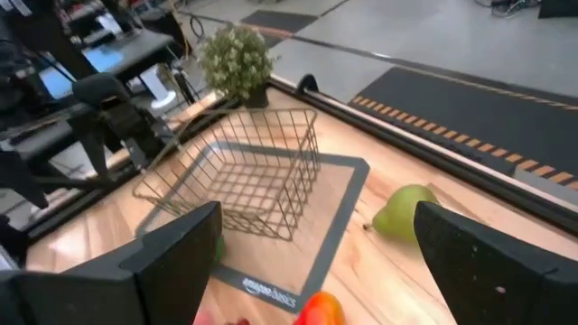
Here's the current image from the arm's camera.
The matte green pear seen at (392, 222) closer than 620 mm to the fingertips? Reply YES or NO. YES
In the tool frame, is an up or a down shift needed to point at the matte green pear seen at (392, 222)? down
